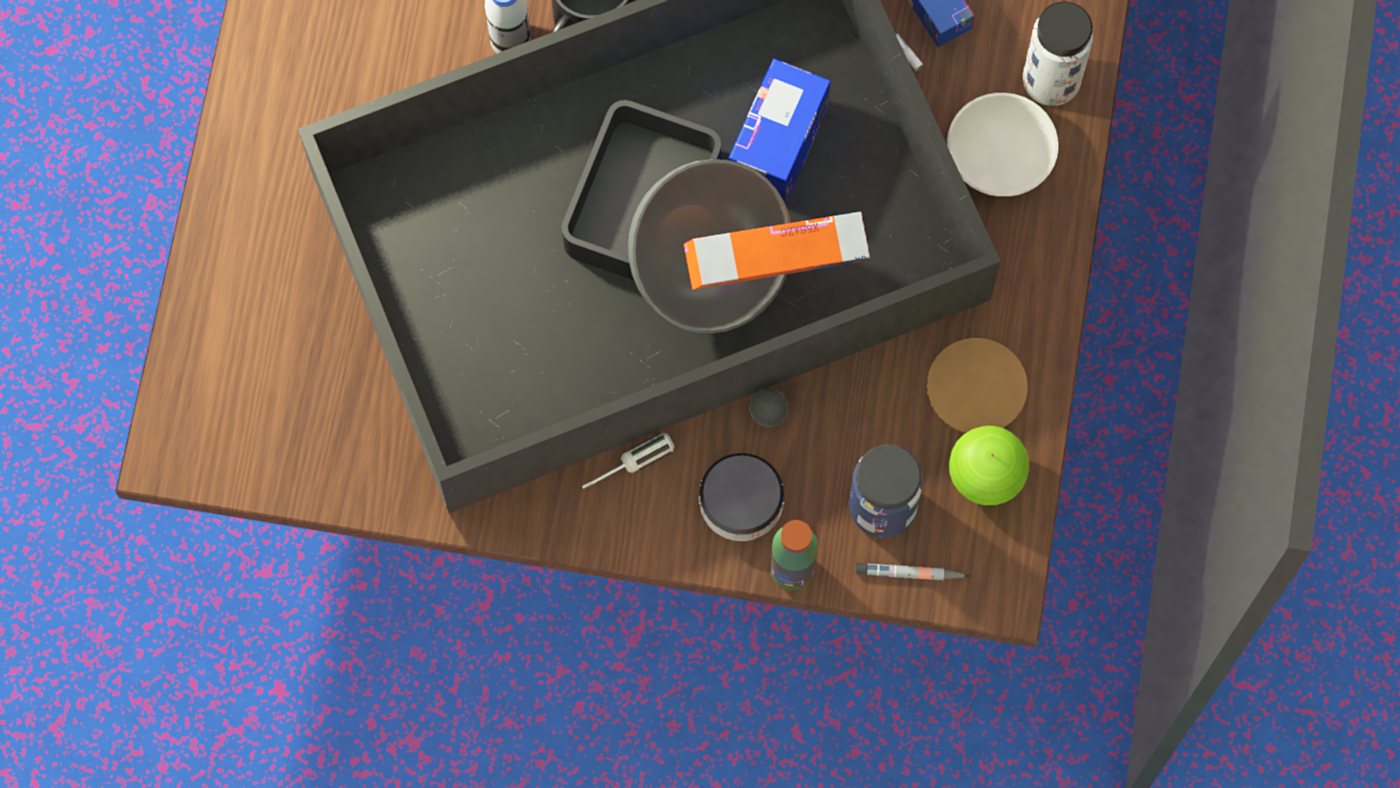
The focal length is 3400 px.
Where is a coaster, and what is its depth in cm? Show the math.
Position in the image: (977, 385)
Opposite edges: (927, 391), (1026, 377)
Apparent span = √((1026 - 927)² + (391 - 377)²) = 100 px
True span ≈ 10.3 cm
Depth = focal length · true span / apparent span = 3400 · 10.3 / 100 = 350.2 cm
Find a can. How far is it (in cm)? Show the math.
Position in the image: (741, 497)
Opposite edges: (741, 453), (741, 540)
Apparent span = 540 - 453 = 87 px
True span ≈ 8.9 cm
Depth = focal length · true span / apparent span = 3400 · 8.9 / 87 = 347.8 cm
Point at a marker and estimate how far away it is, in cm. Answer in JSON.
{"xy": [906, 572], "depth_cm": 341.7}
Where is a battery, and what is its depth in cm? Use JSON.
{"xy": [910, 55], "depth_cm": 358.2}
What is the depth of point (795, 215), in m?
3.538
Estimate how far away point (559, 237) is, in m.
3.531
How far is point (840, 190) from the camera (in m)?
3.546
